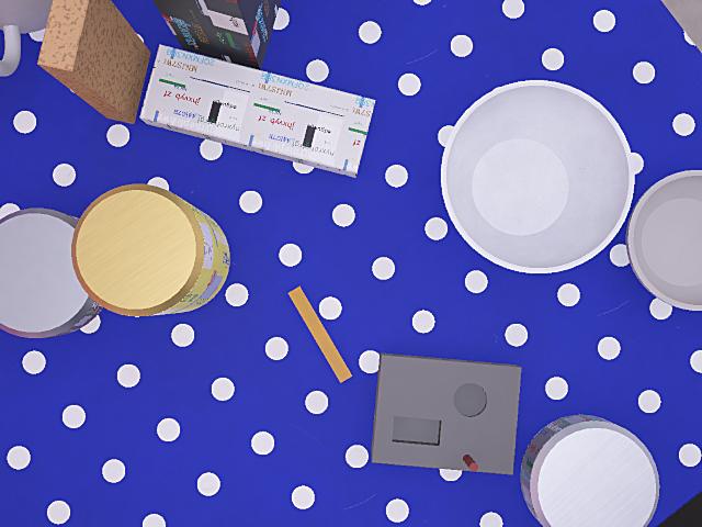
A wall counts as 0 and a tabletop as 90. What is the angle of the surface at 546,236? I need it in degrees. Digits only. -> 39
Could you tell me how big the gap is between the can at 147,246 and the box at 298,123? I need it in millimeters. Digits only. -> 49
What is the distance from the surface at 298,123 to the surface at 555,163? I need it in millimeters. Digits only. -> 180
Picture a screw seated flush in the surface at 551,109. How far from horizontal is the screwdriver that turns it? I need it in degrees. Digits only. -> 28
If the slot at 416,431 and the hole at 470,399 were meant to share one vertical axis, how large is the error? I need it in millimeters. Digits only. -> 42
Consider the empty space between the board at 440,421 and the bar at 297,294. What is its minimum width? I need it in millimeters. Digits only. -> 18
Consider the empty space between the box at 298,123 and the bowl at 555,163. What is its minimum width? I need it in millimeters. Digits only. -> 57
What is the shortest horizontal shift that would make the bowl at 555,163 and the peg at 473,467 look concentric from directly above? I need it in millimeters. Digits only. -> 189
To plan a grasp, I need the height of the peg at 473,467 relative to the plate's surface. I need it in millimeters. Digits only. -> 26
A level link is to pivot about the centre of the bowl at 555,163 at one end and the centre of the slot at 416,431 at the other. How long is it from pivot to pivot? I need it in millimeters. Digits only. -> 182
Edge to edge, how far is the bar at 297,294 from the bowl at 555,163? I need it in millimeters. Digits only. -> 114
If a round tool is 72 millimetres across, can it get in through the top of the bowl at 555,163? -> yes
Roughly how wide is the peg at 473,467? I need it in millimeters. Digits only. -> 6
